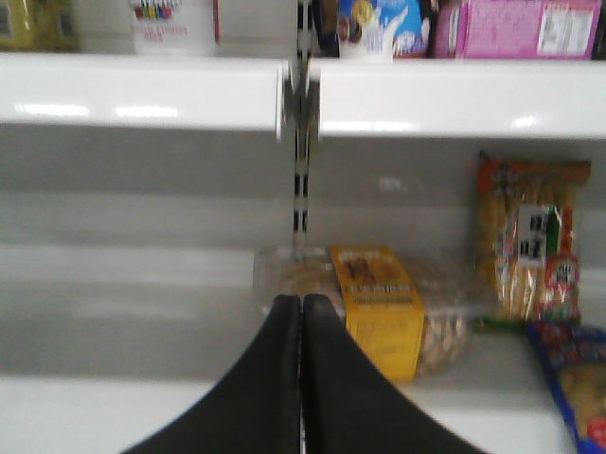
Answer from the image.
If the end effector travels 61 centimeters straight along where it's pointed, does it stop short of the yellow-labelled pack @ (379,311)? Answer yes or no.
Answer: No.
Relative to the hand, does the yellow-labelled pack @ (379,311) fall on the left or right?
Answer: Right.
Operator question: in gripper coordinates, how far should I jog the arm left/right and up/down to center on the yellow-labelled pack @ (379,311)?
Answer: Right: 7.1 centimeters; down: 16.5 centimeters.
